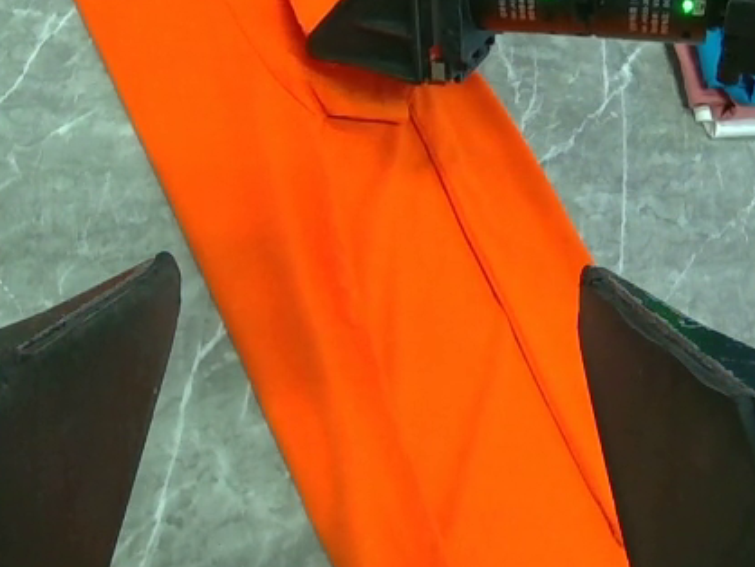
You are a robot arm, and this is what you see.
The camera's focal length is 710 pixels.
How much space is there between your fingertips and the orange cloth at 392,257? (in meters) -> 0.280
